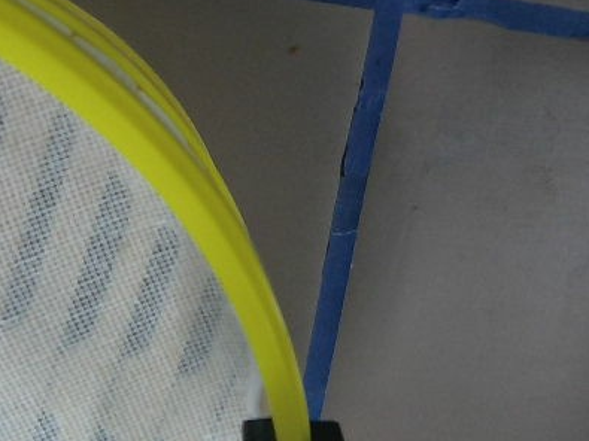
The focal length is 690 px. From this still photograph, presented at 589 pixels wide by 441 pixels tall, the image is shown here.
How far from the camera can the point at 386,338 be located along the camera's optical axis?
274 millimetres

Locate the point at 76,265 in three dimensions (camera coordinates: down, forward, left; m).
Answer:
(0.011, 0.161, 0.052)

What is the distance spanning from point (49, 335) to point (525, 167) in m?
0.18

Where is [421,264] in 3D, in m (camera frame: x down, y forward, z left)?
(0.017, 0.267, -0.048)

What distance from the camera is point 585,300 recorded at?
0.945ft

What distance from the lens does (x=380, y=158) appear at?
251 mm

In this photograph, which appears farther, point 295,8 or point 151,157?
point 295,8

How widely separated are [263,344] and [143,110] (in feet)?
0.16

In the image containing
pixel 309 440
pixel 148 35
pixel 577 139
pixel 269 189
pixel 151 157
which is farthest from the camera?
pixel 577 139

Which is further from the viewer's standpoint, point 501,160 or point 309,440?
point 501,160

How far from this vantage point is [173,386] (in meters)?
0.17

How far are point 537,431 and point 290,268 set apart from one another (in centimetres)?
13.5

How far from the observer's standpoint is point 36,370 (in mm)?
166

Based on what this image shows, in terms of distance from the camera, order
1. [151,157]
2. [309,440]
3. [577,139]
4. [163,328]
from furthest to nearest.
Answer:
1. [577,139]
2. [163,328]
3. [309,440]
4. [151,157]

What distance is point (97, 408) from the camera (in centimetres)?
16.9

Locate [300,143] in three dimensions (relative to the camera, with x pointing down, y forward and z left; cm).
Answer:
(-2.7, 24.2, -0.2)

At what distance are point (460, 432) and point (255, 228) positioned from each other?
12.8 cm

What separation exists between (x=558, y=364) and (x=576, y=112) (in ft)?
0.34

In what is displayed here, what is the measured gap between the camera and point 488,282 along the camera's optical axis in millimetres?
276

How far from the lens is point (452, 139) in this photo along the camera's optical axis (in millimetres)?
254

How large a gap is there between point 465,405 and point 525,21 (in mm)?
152

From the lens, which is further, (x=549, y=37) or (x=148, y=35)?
(x=549, y=37)

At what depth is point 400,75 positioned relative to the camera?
243 mm
